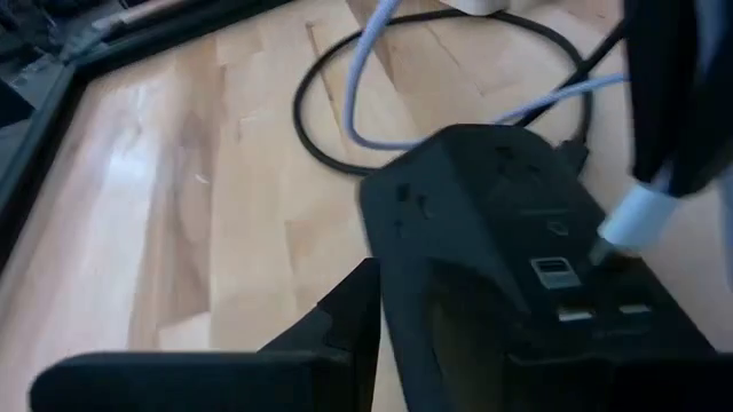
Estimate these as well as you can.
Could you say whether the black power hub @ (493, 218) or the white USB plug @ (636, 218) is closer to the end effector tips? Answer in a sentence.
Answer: The black power hub — that one's closer.
